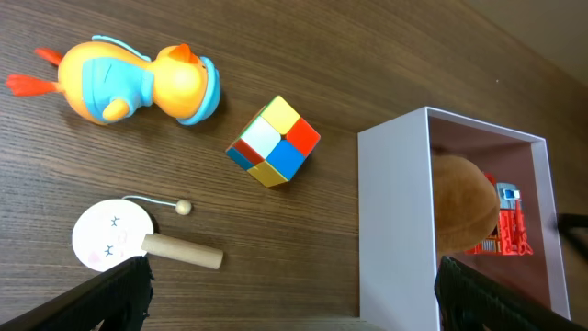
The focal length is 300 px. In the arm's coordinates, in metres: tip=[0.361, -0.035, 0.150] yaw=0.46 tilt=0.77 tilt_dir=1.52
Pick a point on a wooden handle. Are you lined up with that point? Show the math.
Wooden handle: at (163, 246)
Going straight down, the gripper lands at: (207, 244)
Error right in the image: about -0.032 m
Error up in the image: about -0.002 m
Image right, in the arm's axes = (cos(yaw), sin(yaw)) = (cos(0.46), sin(0.46)) = (0.896, 0.444)
Image up, in the arm's axes = (-sin(yaw), cos(yaw)) = (-0.444, 0.896)
Move = error right * image right + error up * image up = -0.032 * (0.896, 0.444) + (-0.002) * (-0.444, 0.896) = (-0.028, -0.016) m
Target = tip + move = (0.361, -0.035) + (-0.028, -0.016) = (0.333, -0.051) m
Length of the move = sqrt((-0.028)^2 + (-0.016)^2) = 0.032 m
Lined up (within 0.02 m)? 0.032 >= 0.02, so no
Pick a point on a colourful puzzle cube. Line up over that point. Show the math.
Colourful puzzle cube: at (270, 150)
Going straight down, the gripper lands at: (207, 244)
Error right in the image: about 0.035 m
Error up in the image: about 0.071 m
Image right, in the arm's axes = (cos(yaw), sin(yaw)) = (cos(0.46), sin(0.46)) = (0.896, 0.444)
Image up, in the arm's axes = (-sin(yaw), cos(yaw)) = (-0.444, 0.896)
Move = error right * image right + error up * image up = 0.035 * (0.896, 0.444) + 0.071 * (-0.444, 0.896) = (0.000, 0.079) m
Target = tip + move = (0.361, -0.035) + (0.000, 0.079) = (0.361, 0.044) m
Length of the move = sqrt(0.000^2 + 0.079^2) = 0.079 m
Already lined up (within 0.02 m)? 0.079 >= 0.02, so no
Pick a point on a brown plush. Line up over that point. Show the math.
Brown plush: at (464, 192)
Going straight down, the gripper lands at: (207, 244)
Error right in the image: about 0.216 m
Error up in the image: about 0.046 m
Image right, in the arm's axes = (cos(yaw), sin(yaw)) = (cos(0.46), sin(0.46)) = (0.896, 0.444)
Image up, in the arm's axes = (-sin(yaw), cos(yaw)) = (-0.444, 0.896)
Move = error right * image right + error up * image up = 0.216 * (0.896, 0.444) + 0.046 * (-0.444, 0.896) = (0.173, 0.137) m
Target = tip + move = (0.361, -0.035) + (0.173, 0.137) = (0.534, 0.102) m
Length of the move = sqrt(0.173^2 + 0.137^2) = 0.221 m
Already lined up (within 0.02 m)? 0.221 >= 0.02, so no
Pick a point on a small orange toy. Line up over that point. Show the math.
Small orange toy: at (111, 82)
Going straight down, the gripper lands at: (207, 244)
Error right in the image: about -0.073 m
Error up in the image: about 0.102 m
Image right, in the arm's axes = (cos(yaw), sin(yaw)) = (cos(0.46), sin(0.46)) = (0.896, 0.444)
Image up, in the arm's axes = (-sin(yaw), cos(yaw)) = (-0.444, 0.896)
Move = error right * image right + error up * image up = -0.073 * (0.896, 0.444) + 0.102 * (-0.444, 0.896) = (-0.111, 0.059) m
Target = tip + move = (0.361, -0.035) + (-0.111, 0.059) = (0.250, 0.024) m
Length of the move = sqrt((-0.111)^2 + 0.059^2) = 0.126 m
Already lined up (within 0.02 m)? 0.126 >= 0.02, so no
